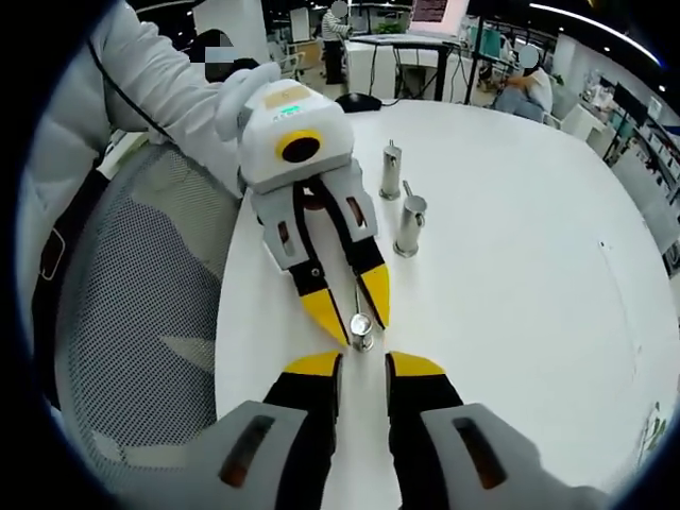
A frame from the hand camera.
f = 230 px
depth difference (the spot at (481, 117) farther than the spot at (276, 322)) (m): 0.228
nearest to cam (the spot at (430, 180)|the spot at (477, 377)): spot at (477, 377)
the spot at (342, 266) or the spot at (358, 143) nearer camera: spot at (342, 266)
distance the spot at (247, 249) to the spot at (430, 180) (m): 0.251
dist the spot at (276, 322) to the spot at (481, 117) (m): 0.613
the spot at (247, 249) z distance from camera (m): 0.237
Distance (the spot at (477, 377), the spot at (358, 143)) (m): 0.359
